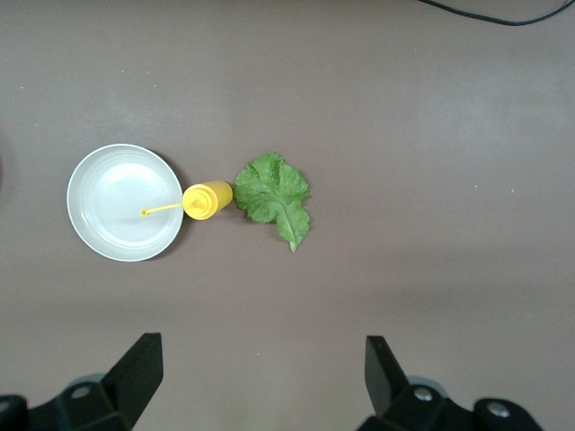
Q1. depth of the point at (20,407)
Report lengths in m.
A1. 0.11 metres

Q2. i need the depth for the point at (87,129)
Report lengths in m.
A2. 0.59 metres

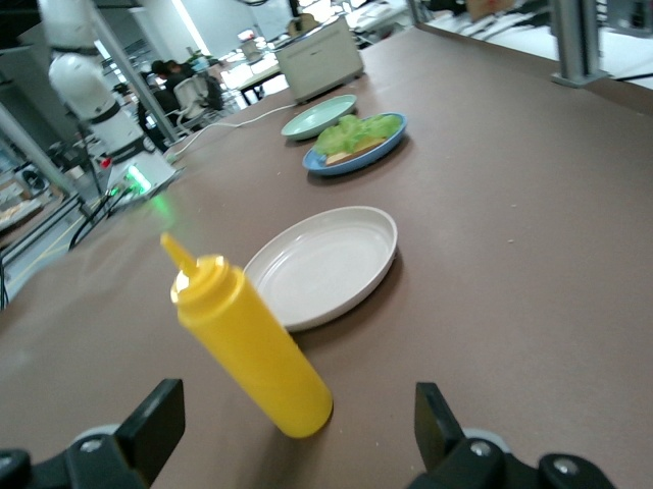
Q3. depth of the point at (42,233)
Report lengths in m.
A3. 1.73 metres

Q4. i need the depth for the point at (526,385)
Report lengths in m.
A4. 0.25 metres

